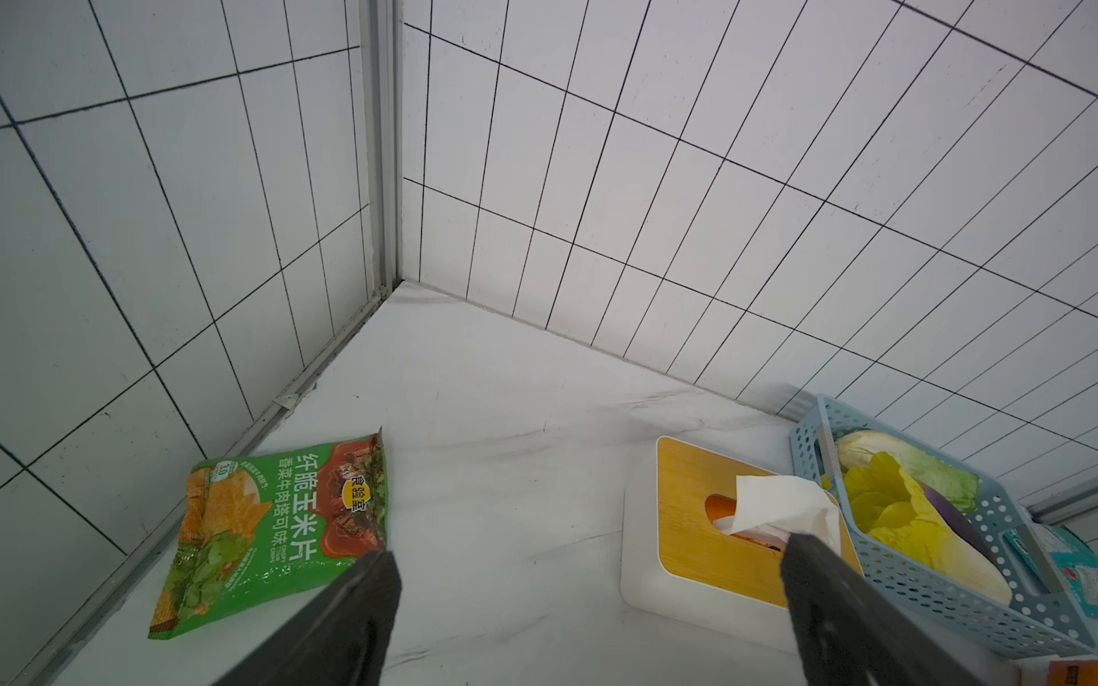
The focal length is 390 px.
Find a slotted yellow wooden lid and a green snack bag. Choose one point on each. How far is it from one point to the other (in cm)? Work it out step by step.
Slotted yellow wooden lid: at (707, 555), depth ≈ 32.6 cm
Green snack bag: at (283, 518), depth ≈ 30.2 cm
Offset in the image plane ≈ 34.2 cm
Depth offset = 32.6 - 30.2 = 2.4 cm
Distance = sqrt(offset in the image plane^2 + depth offset^2) = sqrt(34.2^2 + 2.4^2) = 34.3 cm
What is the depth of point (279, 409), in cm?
43.0
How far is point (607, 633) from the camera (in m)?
0.350
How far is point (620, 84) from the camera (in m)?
0.418
